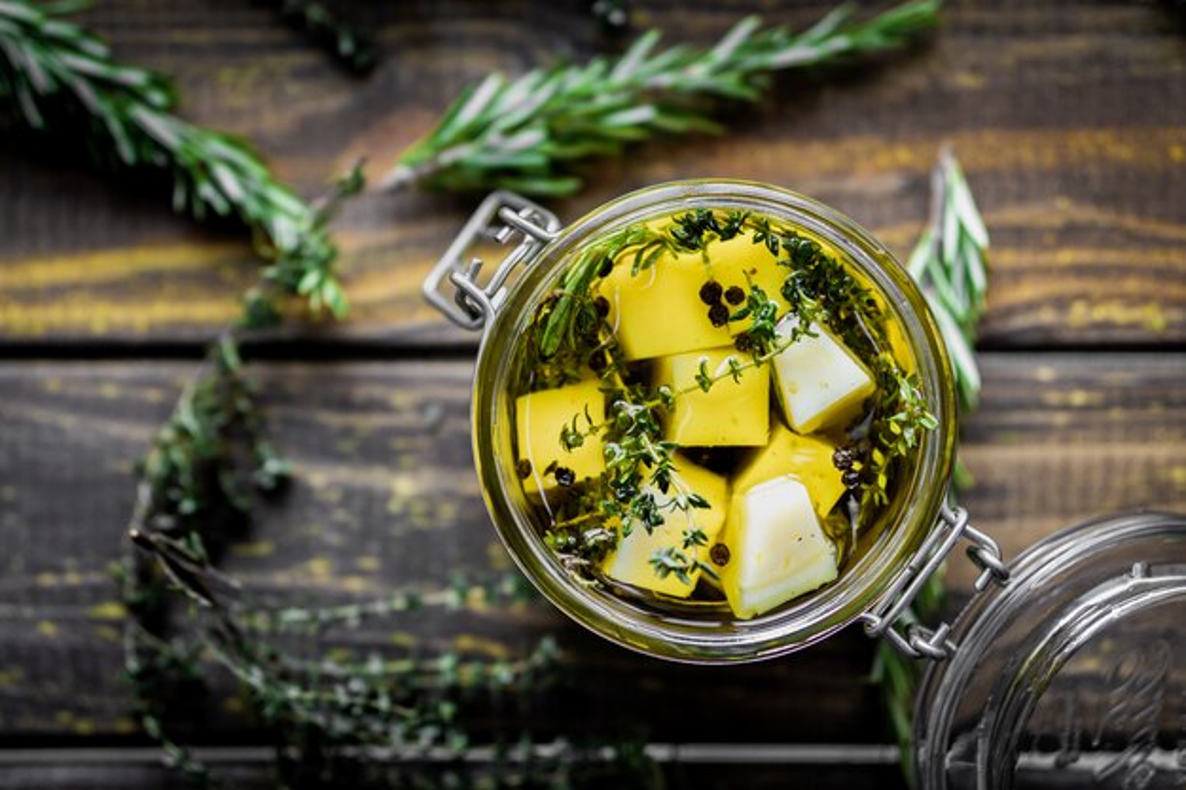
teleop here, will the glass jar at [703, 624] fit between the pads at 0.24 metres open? yep
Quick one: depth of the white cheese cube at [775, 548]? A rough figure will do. 0.40 metres
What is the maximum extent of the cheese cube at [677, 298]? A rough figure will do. 0.04 metres
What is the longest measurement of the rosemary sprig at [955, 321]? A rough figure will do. 0.15 metres
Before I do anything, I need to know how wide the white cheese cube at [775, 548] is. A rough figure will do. 0.02 metres
